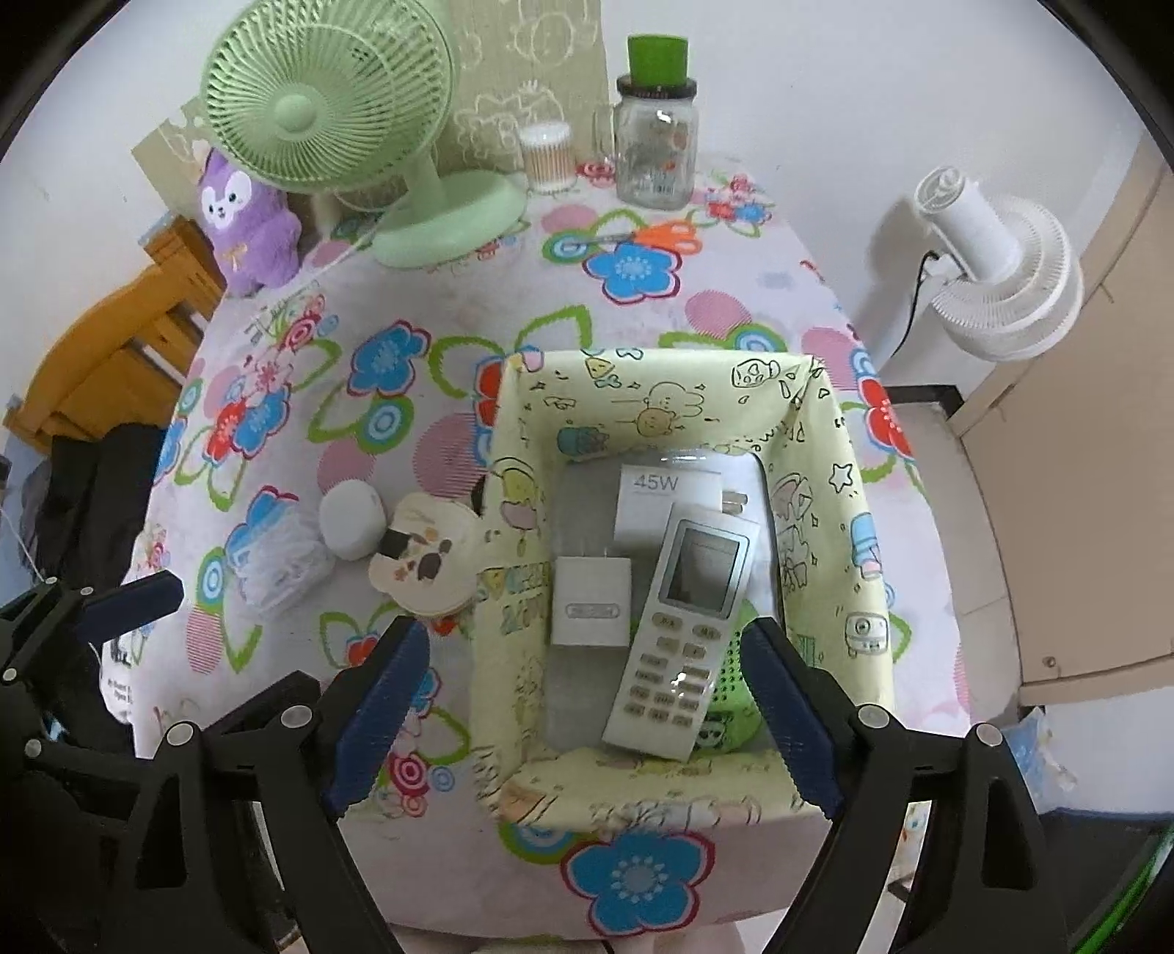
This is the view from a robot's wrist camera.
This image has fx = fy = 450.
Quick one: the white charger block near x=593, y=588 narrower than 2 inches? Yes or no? Yes
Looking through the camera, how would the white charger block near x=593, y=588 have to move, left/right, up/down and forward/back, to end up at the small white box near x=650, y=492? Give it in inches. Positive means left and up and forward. [-1.2, 1.9, 0.6]
